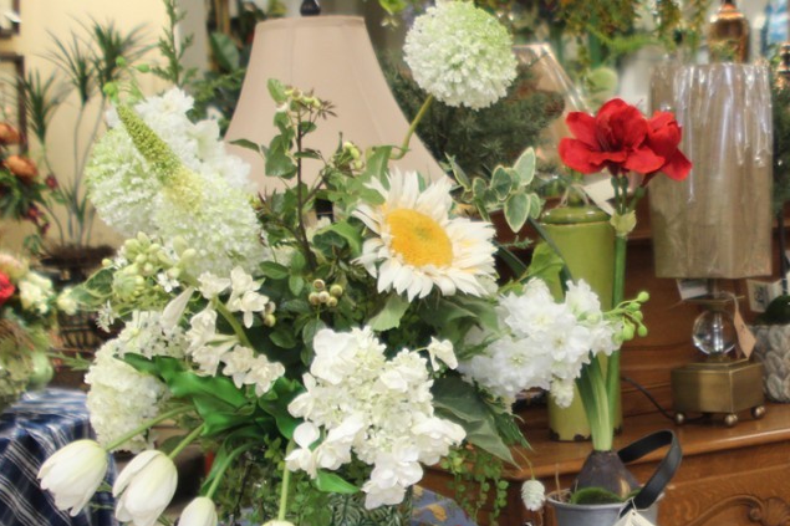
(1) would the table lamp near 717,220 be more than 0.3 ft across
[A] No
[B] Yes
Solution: B
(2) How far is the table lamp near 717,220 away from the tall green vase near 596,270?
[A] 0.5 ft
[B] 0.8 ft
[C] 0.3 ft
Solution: B
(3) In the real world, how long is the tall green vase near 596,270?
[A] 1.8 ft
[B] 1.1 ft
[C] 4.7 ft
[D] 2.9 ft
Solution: B
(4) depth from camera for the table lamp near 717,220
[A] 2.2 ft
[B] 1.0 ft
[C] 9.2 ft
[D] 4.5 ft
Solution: C
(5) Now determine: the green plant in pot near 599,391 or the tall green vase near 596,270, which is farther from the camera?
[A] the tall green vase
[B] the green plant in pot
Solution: A
